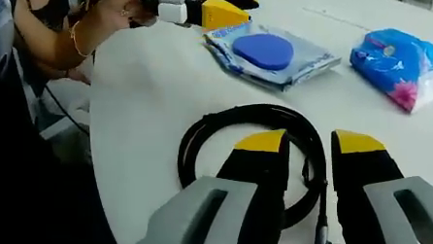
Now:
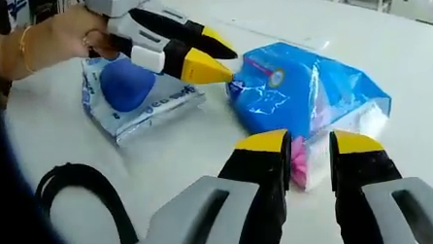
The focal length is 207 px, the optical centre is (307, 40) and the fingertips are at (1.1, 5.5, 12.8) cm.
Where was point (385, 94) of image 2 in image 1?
out of view
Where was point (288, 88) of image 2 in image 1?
[400, 55]
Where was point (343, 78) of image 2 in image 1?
[430, 51]
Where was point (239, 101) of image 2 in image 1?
[365, 64]
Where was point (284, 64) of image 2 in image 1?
[395, 41]
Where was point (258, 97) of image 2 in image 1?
[380, 61]
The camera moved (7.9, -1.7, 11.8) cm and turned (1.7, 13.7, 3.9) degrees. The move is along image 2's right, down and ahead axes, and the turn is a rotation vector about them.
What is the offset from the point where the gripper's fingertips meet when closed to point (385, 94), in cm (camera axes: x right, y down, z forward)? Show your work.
Same point in image 1: out of view, so can't triangulate
Depth ≈ 17.0 cm
Right of the camera ≈ 7.0 cm
Down from the camera ≈ 4.8 cm
Offset = (right, down, depth) - fingertips = (7.0, 4.8, 17.0) - (1.1, 5.5, 12.8) = (5.9, -0.7, 4.2) cm
Would the fingertips close on that exact spot? no
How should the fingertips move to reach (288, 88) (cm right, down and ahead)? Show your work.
Same point in image 1: (400, 55)
Lens distortion: too large to triangulate
Depth ≈ 16.3 cm
Right of the camera = (x - centre x) × depth / focal length = (288 - 307) × 16.3 / 207 = -1.5 cm
Down from the camera = (y - centre y) × depth / focal length = (88 - 40) × 16.3 / 207 = 3.8 cm
Offset = (right, down, depth) - fingertips = (-1.5, 3.8, 16.3) - (1.1, 5.5, 12.8) = (-2.6, -1.7, 3.5) cm
Would the fingertips close on that exact spot? no
